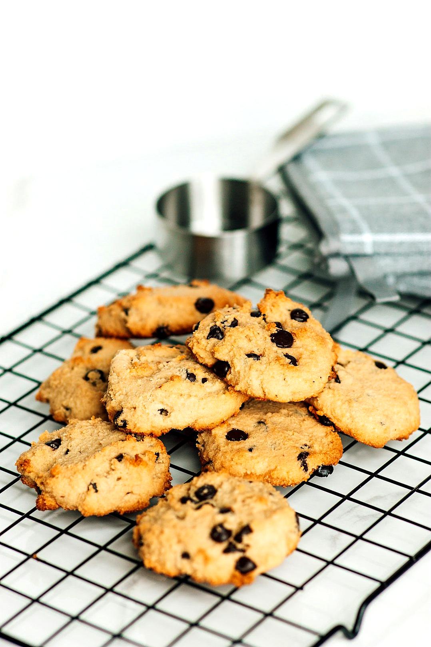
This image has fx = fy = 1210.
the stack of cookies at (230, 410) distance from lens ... 54.1 cm
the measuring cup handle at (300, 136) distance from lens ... 72.9 cm
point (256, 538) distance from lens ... 49.2 cm
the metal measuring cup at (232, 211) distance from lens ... 74.8 cm
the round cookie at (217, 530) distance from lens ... 49.1 cm
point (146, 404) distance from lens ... 53.5 cm
